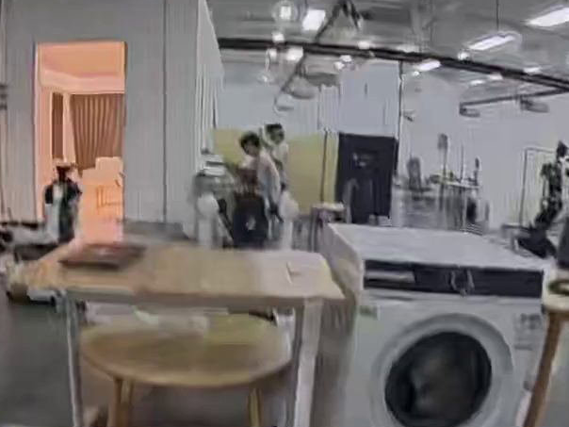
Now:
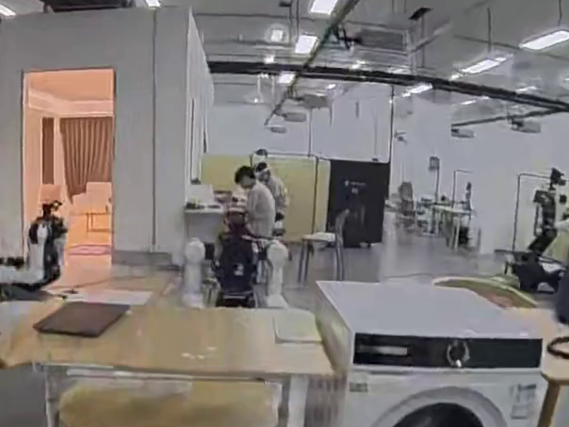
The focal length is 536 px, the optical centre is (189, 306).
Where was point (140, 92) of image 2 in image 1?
[151, 67]
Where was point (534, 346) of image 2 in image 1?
[535, 278]
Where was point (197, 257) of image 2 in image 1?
[209, 212]
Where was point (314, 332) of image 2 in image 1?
[325, 268]
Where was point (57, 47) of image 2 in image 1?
[69, 21]
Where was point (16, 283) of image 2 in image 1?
[32, 244]
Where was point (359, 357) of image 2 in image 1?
[368, 283]
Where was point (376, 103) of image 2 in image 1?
[384, 81]
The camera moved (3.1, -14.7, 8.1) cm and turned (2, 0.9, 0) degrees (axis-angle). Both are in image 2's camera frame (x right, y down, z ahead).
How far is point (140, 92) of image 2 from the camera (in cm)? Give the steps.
In image 1: (151, 67)
Lens distortion: too large to triangulate
Depth by eye ≈ 588.6 cm
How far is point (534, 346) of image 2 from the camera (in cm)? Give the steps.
In image 1: (535, 278)
Lens distortion: too large to triangulate
Depth by eye ≈ 130.5 cm
